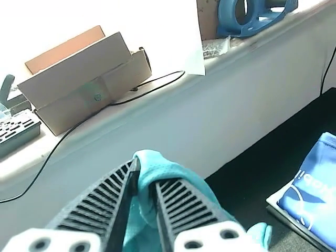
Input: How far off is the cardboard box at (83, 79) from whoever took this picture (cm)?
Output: 33.6
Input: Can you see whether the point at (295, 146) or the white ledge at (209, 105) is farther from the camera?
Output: point at (295, 146)
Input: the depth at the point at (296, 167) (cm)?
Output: 52.9
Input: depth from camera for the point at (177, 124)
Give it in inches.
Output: 16.1
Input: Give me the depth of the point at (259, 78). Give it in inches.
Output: 18.2
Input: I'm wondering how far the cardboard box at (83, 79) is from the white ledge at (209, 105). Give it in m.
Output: 0.217
